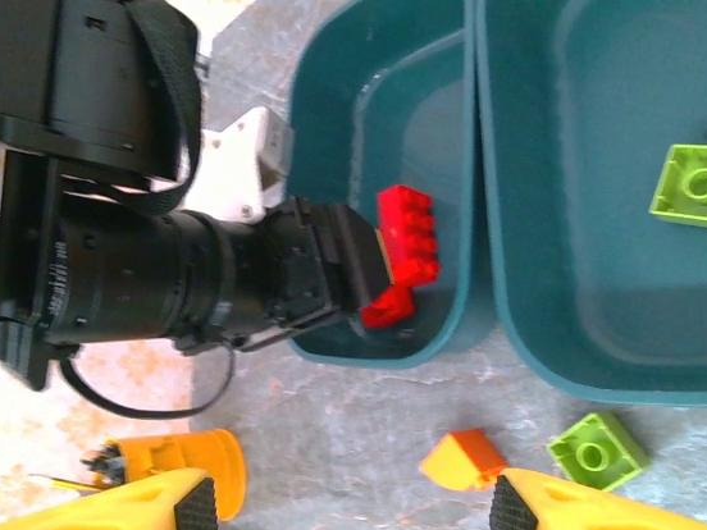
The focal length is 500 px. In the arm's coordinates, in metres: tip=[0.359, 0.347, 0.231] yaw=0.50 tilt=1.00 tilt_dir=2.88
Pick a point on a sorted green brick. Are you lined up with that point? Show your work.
Sorted green brick: pixel (705, 186)
Where the gripper would land if lowered vertically: (687, 427)
Gap right in the picture ≈ 0.023 m
Gap up in the picture ≈ 0.105 m
Picture right, in the arm's axes = (cos(yaw), sin(yaw)) = (cos(0.50), sin(0.50)) = (0.878, 0.479)
Picture up, in the arm's axes = (-sin(yaw), cos(yaw)) = (-0.479, 0.878)
Move = gap right × picture right + gap up × picture up = 0.023 × (0.878, 0.479) + 0.105 × (-0.479, 0.878) = (-0.030, 0.103) m
New position = tip + move = (0.359, 0.347) + (-0.030, 0.103) = (0.329, 0.450) m
Distance to move = √((-0.030)² + 0.103²) = 0.107 m
Lined up (within 0.02 m)? 0.107 ≥ 0.02, so no
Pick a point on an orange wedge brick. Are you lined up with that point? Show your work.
Orange wedge brick: pixel (460, 460)
Where the gripper would land if lowered vertically: (687, 427)
Gap right in the picture ≈ -0.105 m
Gap up in the picture ≈ -0.023 m
Picture right, in the arm's axes = (cos(yaw), sin(yaw)) = (cos(0.50), sin(0.50)) = (0.878, 0.479)
Picture up, in the arm's axes = (-sin(yaw), cos(yaw)) = (-0.479, 0.878)
Move = gap right × picture right + gap up × picture up = -0.105 × (0.878, 0.479) + (-0.023) × (-0.479, 0.878) = (-0.081, -0.070) m
New position = tip + move = (0.359, 0.347) + (-0.081, -0.070) = (0.278, 0.277) m
Distance to move = √((-0.081)² + (-0.070)²) = 0.107 m
Lined up (within 0.02 m)? 0.107 ≥ 0.02, so no
